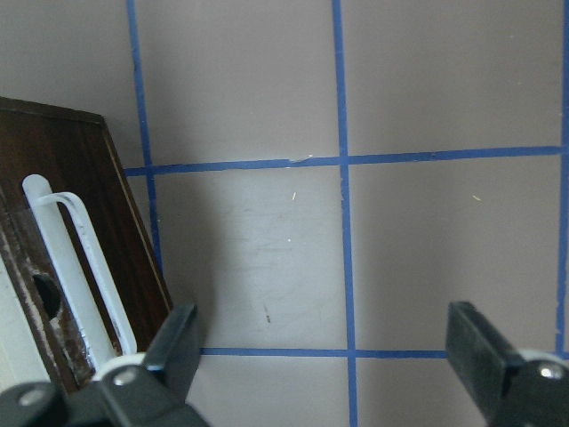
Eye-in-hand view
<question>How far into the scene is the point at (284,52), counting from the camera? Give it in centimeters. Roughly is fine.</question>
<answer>Depth: 47 cm.</answer>
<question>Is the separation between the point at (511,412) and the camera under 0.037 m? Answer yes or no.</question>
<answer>no</answer>
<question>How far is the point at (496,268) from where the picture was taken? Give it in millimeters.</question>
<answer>The point at (496,268) sits about 475 mm away.</answer>
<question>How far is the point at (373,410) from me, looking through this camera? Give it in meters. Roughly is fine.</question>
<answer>That's 0.52 m.</answer>
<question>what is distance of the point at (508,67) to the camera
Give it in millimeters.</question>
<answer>I'd estimate 443 mm.</answer>
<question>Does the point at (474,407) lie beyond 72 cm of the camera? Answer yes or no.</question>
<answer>no</answer>
